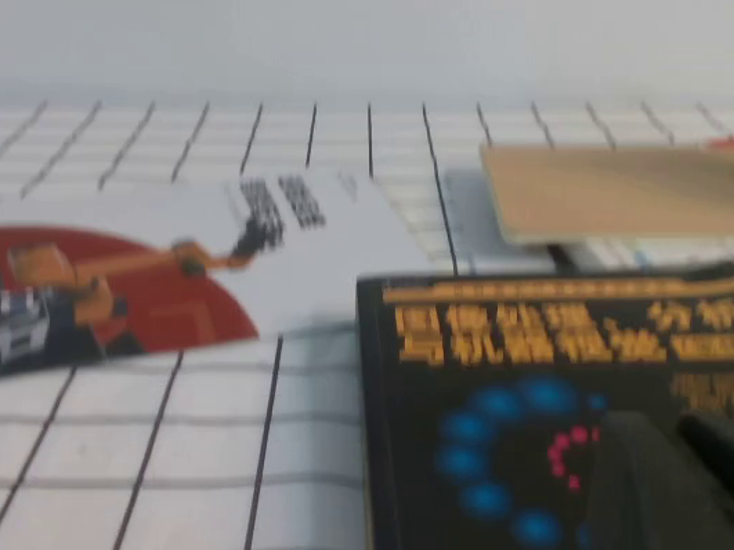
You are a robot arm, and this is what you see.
[INFO] estimated depth of the spot at pixel (65, 314): 43.3 centimetres.
[INFO] estimated depth of the black book at (513, 409): 32.3 centimetres.
[INFO] estimated depth of the spot at pixel (483, 549): 26.4 centimetres.
[INFO] estimated depth of the spot at pixel (665, 224): 47.3 centimetres.
[INFO] estimated depth of the spot at pixel (440, 268): 47.9 centimetres.
[INFO] estimated depth of the spot at pixel (11, 35): 69.5 centimetres.
